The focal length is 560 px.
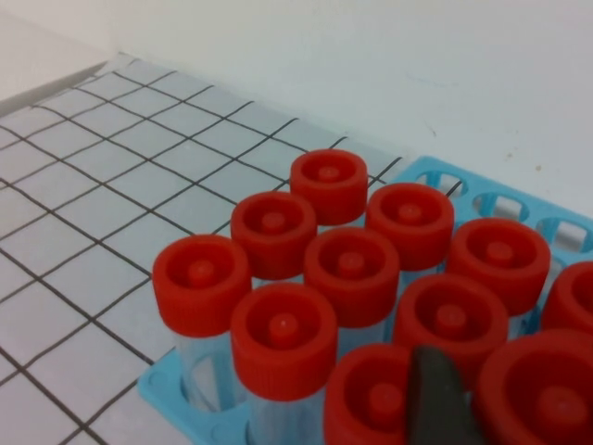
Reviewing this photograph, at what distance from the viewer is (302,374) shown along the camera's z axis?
13.0cm

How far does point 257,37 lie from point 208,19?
1.99 inches

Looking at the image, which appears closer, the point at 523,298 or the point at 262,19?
the point at 523,298

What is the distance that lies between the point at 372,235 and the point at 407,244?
0.039 feet

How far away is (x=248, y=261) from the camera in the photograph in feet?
0.514

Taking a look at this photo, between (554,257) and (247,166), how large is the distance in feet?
0.702

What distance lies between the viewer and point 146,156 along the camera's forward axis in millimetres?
397

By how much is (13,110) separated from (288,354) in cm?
44.1

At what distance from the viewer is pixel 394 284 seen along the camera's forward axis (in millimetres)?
151

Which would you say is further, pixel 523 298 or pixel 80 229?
pixel 80 229

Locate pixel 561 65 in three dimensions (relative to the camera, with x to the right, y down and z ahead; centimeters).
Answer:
(14.1, -8.6, 29.3)

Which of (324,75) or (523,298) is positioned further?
(324,75)

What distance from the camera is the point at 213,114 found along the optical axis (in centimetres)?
44.4

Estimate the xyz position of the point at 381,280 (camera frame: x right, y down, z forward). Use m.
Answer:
(0.024, 0.013, 0.147)

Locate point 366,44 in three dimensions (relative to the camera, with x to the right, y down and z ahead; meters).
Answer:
(0.050, -0.120, 0.362)

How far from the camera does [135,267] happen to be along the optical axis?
30.7cm

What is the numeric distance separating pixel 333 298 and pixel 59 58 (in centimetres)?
50.9

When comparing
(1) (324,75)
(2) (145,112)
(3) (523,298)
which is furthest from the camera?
(2) (145,112)

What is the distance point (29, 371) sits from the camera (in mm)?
253

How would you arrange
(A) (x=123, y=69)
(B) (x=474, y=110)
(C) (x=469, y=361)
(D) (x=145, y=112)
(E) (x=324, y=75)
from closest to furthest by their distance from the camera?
(C) (x=469, y=361)
(B) (x=474, y=110)
(E) (x=324, y=75)
(D) (x=145, y=112)
(A) (x=123, y=69)

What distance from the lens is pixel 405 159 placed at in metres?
0.388

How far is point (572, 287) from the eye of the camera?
149 mm

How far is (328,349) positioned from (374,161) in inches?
10.72
